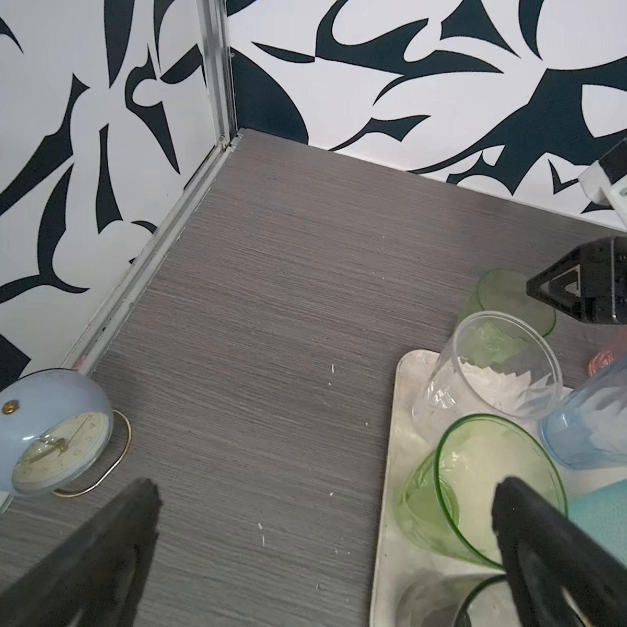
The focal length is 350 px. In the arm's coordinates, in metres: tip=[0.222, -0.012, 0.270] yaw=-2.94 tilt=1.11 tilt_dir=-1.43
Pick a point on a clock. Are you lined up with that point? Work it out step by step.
Clock: pixel (44, 425)
Where the gripper would land if lowered vertically: (284, 553)
Error right in the image ≈ -0.180 m
Error up in the image ≈ 0.066 m
Image right, in the arm's axes = (cos(yaw), sin(yaw)) = (cos(-2.94), sin(-2.94)) = (-0.980, -0.200)
Image up, in the arm's axes = (-sin(yaw), cos(yaw)) = (0.200, -0.980)
Move = error right × image right + error up × image up = -0.180 × (-0.980, -0.200) + 0.066 × (0.200, -0.980) = (0.190, -0.029) m
New position = tip + move = (0.222, -0.012) + (0.190, -0.029) = (0.412, -0.041) m
Length of the move = √(0.190² + (-0.029)²) = 0.192 m
Lined up (within 0.02 m)? 0.192 ≥ 0.02, so no
